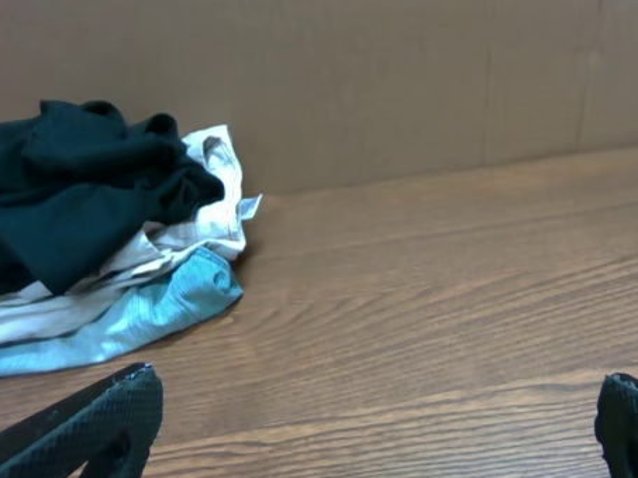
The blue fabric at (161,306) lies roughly three hundred twenty-one millimetres from the fingertips.
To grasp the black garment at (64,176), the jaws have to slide left.
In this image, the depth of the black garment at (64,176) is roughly three hundred forty-eight millimetres.
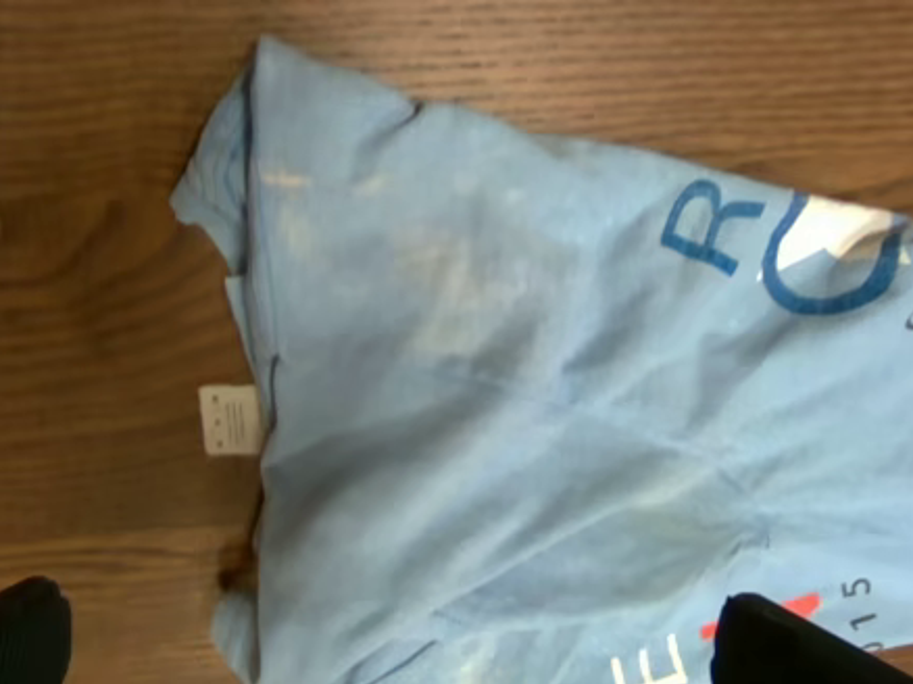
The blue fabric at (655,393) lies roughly one hundred ninety-eight millimetres from the fingertips.
